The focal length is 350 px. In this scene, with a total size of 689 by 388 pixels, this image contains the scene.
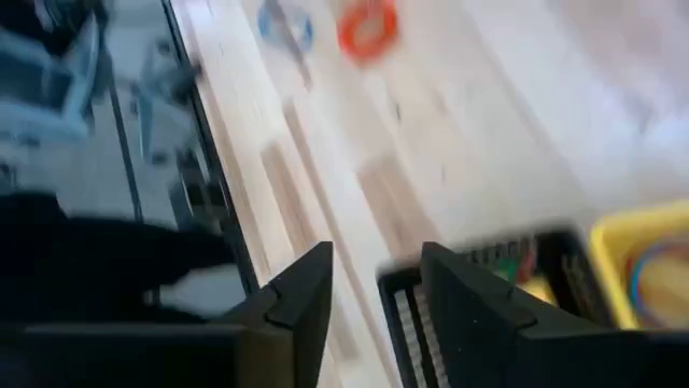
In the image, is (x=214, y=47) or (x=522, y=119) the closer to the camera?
(x=522, y=119)

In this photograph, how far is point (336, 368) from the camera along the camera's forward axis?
29.1 centimetres

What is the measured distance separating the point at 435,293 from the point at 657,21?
229mm

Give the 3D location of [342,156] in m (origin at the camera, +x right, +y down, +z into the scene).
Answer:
(-0.002, -0.034, 0.304)

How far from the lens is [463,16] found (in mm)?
259

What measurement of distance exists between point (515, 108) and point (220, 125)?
29.8 cm

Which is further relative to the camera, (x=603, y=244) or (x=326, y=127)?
(x=326, y=127)

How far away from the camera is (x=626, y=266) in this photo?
0.637 feet

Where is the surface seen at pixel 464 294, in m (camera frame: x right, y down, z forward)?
(0.025, 0.021, 0.074)

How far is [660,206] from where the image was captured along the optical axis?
0.194 metres

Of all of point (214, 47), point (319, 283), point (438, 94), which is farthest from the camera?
point (214, 47)

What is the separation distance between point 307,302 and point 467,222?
201 mm

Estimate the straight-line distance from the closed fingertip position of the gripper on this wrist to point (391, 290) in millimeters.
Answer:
118

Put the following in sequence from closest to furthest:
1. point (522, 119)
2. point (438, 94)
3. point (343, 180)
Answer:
point (522, 119) < point (438, 94) < point (343, 180)

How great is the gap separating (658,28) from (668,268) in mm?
136

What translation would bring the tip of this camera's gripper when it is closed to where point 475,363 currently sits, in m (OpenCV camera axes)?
(0.016, 0.016, -0.038)

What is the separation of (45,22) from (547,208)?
761 millimetres

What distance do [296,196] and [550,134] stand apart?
0.209 meters

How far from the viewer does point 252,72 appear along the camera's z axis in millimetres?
369

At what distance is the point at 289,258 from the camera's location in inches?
12.78

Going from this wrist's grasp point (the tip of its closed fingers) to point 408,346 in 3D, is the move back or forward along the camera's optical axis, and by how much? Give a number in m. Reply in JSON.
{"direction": "forward", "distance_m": 0.108}

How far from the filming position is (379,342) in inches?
10.76

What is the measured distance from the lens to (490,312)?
64 millimetres

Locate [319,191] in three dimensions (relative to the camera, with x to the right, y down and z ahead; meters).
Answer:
(-0.023, -0.004, 0.313)

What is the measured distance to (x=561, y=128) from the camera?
0.221m

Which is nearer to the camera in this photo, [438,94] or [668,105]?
[668,105]

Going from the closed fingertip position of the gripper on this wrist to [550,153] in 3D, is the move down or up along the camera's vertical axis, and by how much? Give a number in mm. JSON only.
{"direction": "up", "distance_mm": 45}
